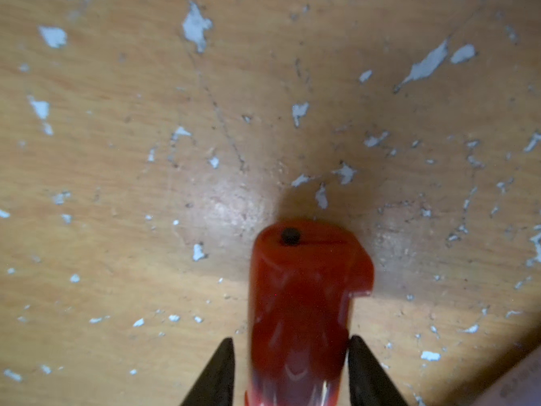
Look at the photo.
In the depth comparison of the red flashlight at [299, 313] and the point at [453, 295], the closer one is the red flashlight at [299, 313].
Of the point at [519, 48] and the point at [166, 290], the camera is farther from the point at [166, 290].
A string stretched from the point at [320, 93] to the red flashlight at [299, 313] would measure 6 centimetres.
